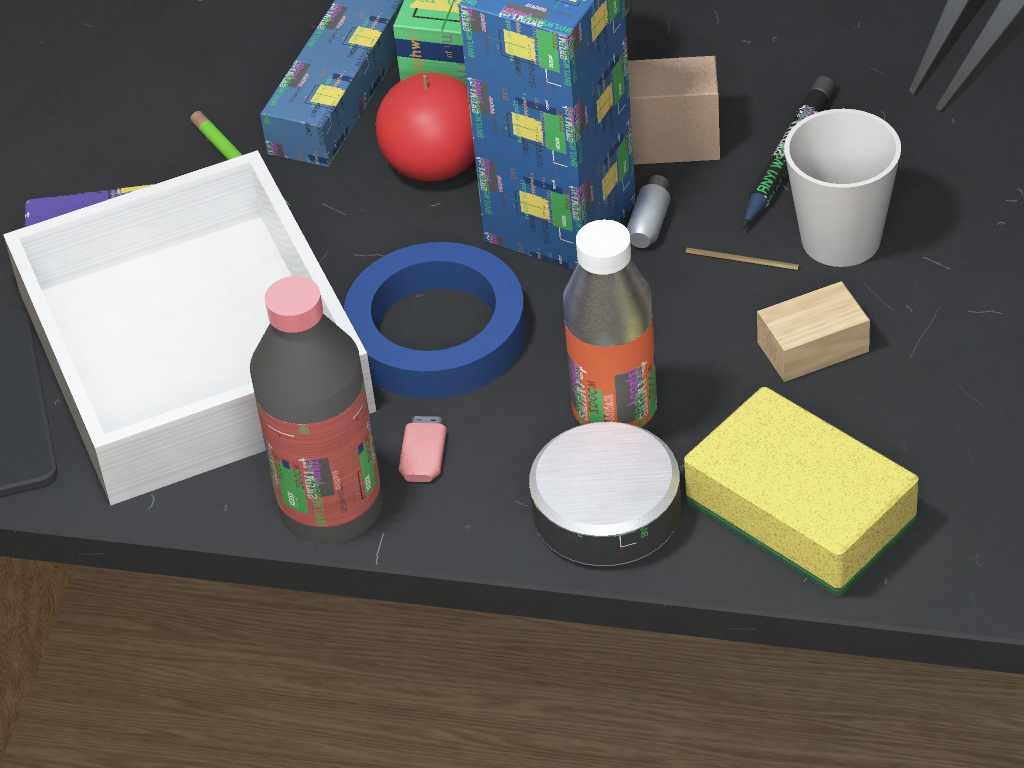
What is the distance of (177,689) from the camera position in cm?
253.4

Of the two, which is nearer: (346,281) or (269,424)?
(269,424)

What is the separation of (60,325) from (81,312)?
0.63 inches

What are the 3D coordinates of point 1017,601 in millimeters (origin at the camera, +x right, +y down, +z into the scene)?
(278, 120, 1563)

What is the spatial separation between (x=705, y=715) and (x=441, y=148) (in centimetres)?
84.2

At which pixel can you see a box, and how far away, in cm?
(548, 119), 167.7 cm

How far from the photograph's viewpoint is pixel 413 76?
180.7 centimetres

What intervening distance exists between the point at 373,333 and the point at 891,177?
1.063 ft

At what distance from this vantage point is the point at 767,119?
6.052 feet

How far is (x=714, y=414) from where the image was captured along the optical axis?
1.673 metres

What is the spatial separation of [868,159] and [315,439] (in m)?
0.410

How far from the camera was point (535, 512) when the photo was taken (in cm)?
160.4

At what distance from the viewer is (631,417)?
5.380 feet

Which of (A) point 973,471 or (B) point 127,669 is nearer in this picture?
(A) point 973,471

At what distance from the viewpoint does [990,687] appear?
97.27 inches

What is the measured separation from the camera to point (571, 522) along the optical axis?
1.581 m

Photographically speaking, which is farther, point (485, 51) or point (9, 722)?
point (9, 722)

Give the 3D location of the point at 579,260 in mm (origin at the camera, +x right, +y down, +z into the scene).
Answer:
(37, -68, 1570)
